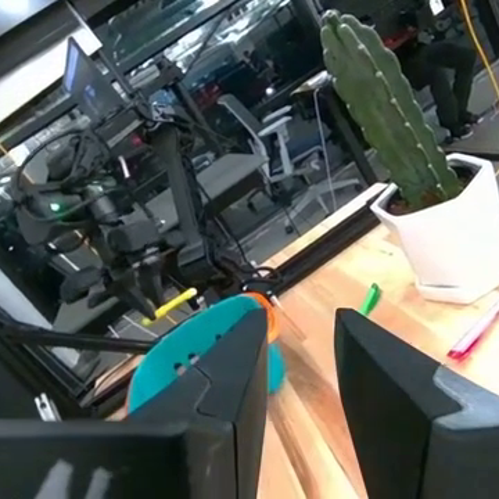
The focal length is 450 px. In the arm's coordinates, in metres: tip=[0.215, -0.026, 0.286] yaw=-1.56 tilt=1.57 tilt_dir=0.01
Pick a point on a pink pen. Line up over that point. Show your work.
Pink pen: pixel (466, 344)
Where the gripper would land: below the picture
Error right in the picture ~ 0.068 m
Error up in the picture ~ 0.321 m
Picture right, in the arm's axes = (cos(yaw), sin(yaw)) = (cos(-1.56), sin(-1.56)) = (0.011, -1.000)
Picture up, in the arm's axes = (-sin(yaw), cos(yaw)) = (1.000, 0.011)
Move = error right * picture right + error up * picture up = 0.068 * (0.011, -1.000) + 0.321 * (1.000, 0.011) = (0.322, -0.064) m
Goal = tip + move = (0.215, -0.026) + (0.322, -0.064) = (0.537, -0.090) m
Distance to move = sqrt(0.322**2 + (-0.064)**2) = 0.328 m
Lined up already (within 0.02 m)? 0.328 >= 0.02, so no
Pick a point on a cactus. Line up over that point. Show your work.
Cactus: pixel (373, 89)
Where the gripper would land: below the picture
Error right in the picture ~ 0.114 m
Error up in the picture ~ 0.401 m
Picture right, in the arm's axes = (cos(yaw), sin(yaw)) = (cos(-1.56), sin(-1.56)) = (0.011, -1.000)
Picture up, in the arm's axes = (-sin(yaw), cos(yaw)) = (1.000, 0.011)
Move = error right * picture right + error up * picture up = 0.114 * (0.011, -1.000) + 0.401 * (1.000, 0.011) = (0.402, -0.110) m
Goal = tip + move = (0.215, -0.026) + (0.402, -0.110) = (0.617, -0.136) m
Distance to move = sqrt(0.402**2 + (-0.110)**2) = 0.417 m
Lined up already (within 0.02 m)? 0.417 >= 0.02, so no
